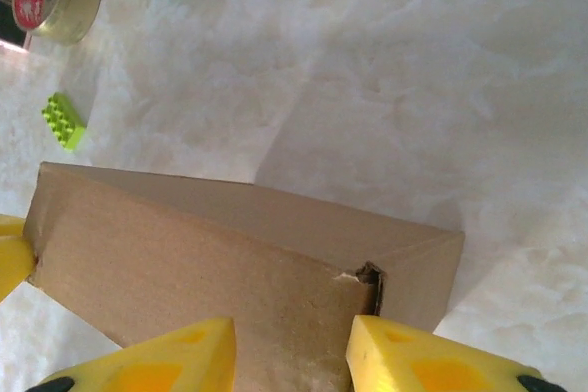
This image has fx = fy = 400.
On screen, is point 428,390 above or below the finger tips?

Below

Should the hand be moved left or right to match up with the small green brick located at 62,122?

Left

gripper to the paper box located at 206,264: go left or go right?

Left

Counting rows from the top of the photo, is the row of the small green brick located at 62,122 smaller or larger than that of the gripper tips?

Smaller

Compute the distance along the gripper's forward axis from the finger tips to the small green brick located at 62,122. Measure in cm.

32.9 cm

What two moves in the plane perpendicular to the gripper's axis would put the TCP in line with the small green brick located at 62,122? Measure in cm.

Left: 24.2 cm, then down: 4.3 cm

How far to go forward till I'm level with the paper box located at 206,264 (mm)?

25 mm

